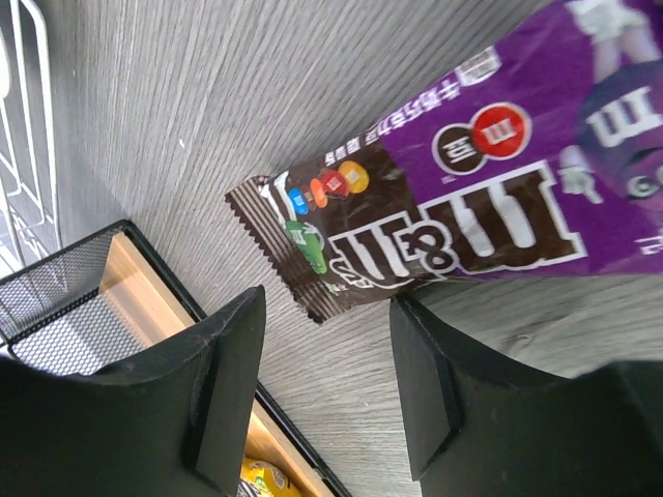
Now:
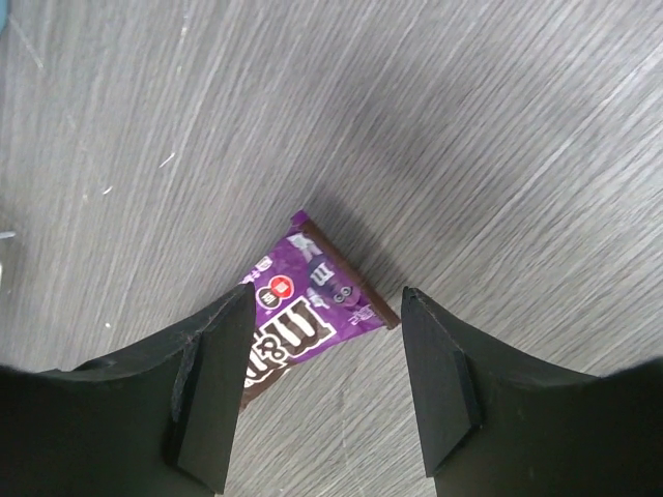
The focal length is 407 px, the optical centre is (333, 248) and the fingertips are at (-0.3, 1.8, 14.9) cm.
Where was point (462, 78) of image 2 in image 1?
out of view
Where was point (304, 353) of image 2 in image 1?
[488, 272]
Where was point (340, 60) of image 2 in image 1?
out of view
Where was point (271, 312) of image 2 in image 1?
[455, 180]
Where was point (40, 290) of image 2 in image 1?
[105, 76]
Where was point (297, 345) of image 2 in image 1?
[483, 255]
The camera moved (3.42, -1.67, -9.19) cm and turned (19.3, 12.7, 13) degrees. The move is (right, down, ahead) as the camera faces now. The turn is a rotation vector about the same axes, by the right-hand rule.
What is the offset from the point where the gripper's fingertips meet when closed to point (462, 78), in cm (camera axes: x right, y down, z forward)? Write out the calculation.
In image 1: out of view, so can't triangulate
Estimated depth ≈ 14.3 cm
Right of the camera = (x − centre x) × depth ÷ focal length = (462 − 333) × 14.3 ÷ 407 = 4.5 cm
Down from the camera = (y − centre y) × depth ÷ focal length = (78 − 248) × 14.3 ÷ 407 = -6.0 cm
From the fingertips = (right, down, depth) − fingertips = (4.5, -6.0, 14.3) − (-0.3, 1.8, 14.9) = (4.8, -7.8, -0.6) cm
Between the fingers? no
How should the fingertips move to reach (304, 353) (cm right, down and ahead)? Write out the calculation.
In image 1: (488, 272)
Lens distortion: small
Without the rotation = (488, 272) rotated by (-19.3, -12.7, -13) degrees = (415, 384)
Shift in x = 415 − 304 = 111 px
Pixels from centre = 415 − 333 = 82 px
Depth = (focal length × move right − pixels from centre × move ahead) ÷ shift = (407 × 3.42 − 82 × (-9.19)) ÷ 111 = (1391.94 − (-753.58)) ÷ 111 = 2145.52 ÷ 111 = 19.3 cm
Right of the camera = (x − centre x) × depth ÷ focal length = (304 − 333) × 19.3 ÷ 407 = -1.4 cm
Down from the camera = (y − centre y) × depth ÷ focal length = (353 − 248) × 19.3 ÷ 407 = 5.0 cm
From the fingertips = (right, down, depth) − fingertips = (-1.4, 5.0, 19.3) − (-0.3, 1.8, 14.9) = (-1.1, 3.2, 4.4) cm
Between the fingers? no
